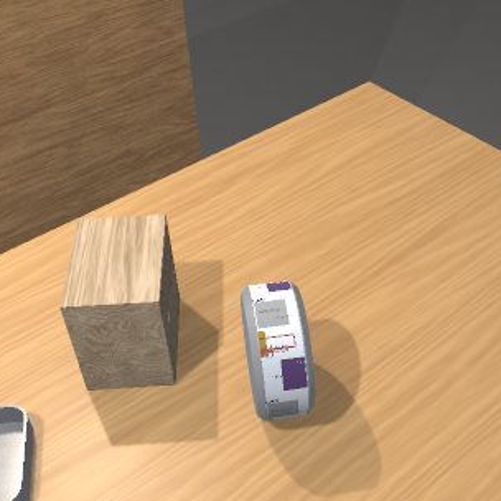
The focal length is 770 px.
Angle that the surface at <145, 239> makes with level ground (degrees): 0 degrees
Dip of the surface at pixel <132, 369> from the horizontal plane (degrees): 90 degrees
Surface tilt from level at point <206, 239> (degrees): 0 degrees
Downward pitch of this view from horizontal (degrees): 40 degrees
